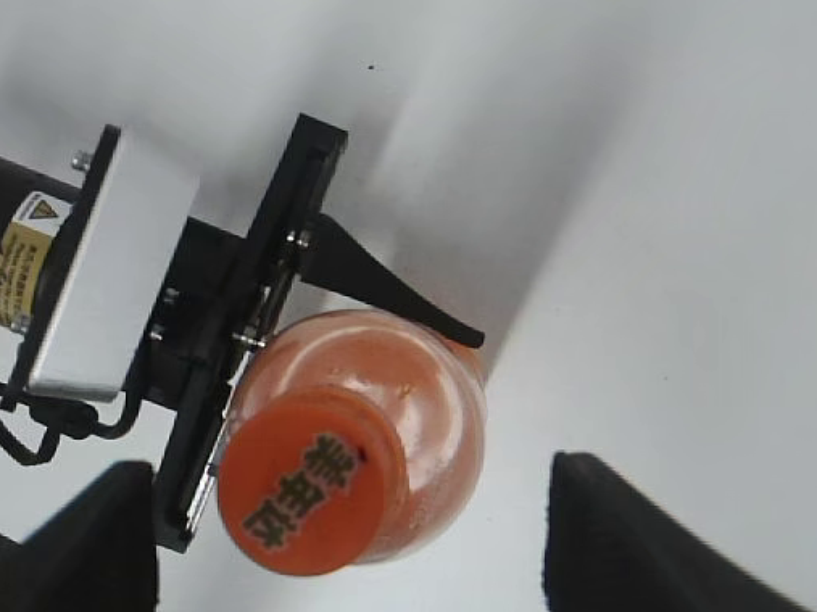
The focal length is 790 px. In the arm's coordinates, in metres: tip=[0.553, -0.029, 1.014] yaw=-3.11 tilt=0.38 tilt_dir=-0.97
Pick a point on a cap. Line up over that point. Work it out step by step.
Cap: pixel (311, 496)
Spot straight below the gripper: (358, 512)
Gap right in the picture ~ -0.008 m
Gap up in the picture ~ 0.002 m
Picture right, in the arm's axes = (cos(yaw), sin(yaw)) = (cos(-3.11), sin(-3.11)) = (-1.000, -0.032)
Picture up, in the arm's axes = (-sin(yaw), cos(yaw)) = (0.032, -1.000)
Move = gap right * picture right + gap up * picture up = -0.008 * (-1.000, -0.032) + 0.002 * (0.032, -1.000) = (0.008, -0.002) m
Goal = tip + move = (0.553, -0.029) + (0.008, -0.002) = (0.561, -0.031) m
Length of the move = sqrt(0.008**2 + (-0.002)**2) = 0.008 m
Already lined up (within 0.02 m)? 0.008 < 0.02, so yes
